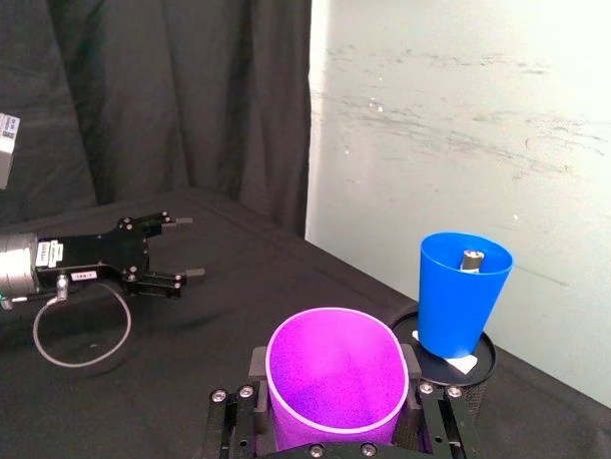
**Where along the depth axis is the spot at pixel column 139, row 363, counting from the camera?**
Approximately 0.414 meters.

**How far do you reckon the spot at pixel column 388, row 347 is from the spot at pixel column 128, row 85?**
That's roughly 0.774 meters.

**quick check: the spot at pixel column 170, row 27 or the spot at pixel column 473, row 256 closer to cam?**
Pretty sure it's the spot at pixel column 473, row 256.

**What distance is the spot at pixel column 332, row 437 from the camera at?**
Its depth is about 0.119 meters.

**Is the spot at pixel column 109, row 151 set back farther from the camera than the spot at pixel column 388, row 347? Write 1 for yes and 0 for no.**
1

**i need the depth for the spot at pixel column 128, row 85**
The camera is 0.751 meters from the spot at pixel column 128, row 85.

